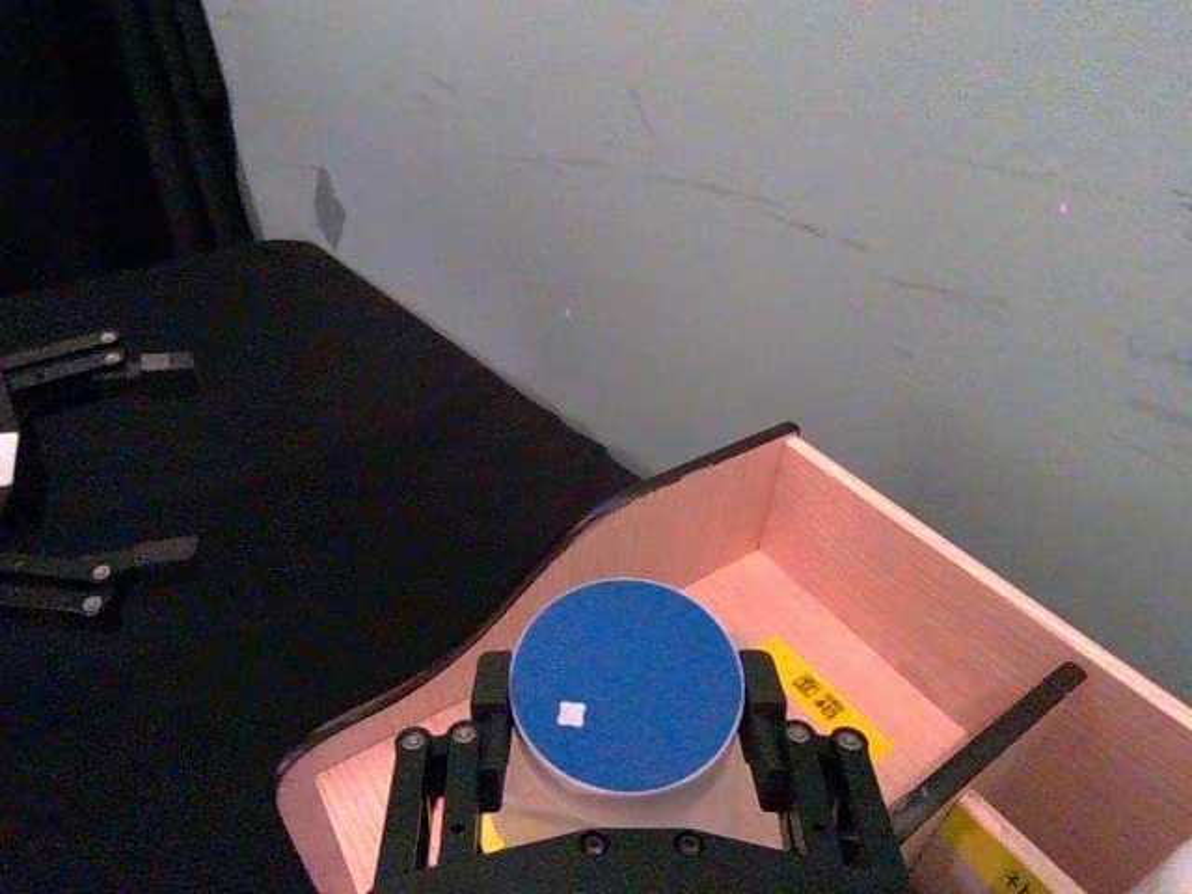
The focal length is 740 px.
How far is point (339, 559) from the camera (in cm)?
38.7
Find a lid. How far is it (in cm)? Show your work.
Pixel: (628, 684)
Endpoints: (509, 687), (744, 687)
Size in the image = 744 - 509 = 235 px
Physical size: about 4.6 cm
Depth = focal length * physical size / size in the image = 740 * 4.6 / 235 = 14.5 cm
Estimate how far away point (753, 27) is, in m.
0.280
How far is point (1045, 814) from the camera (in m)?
0.209
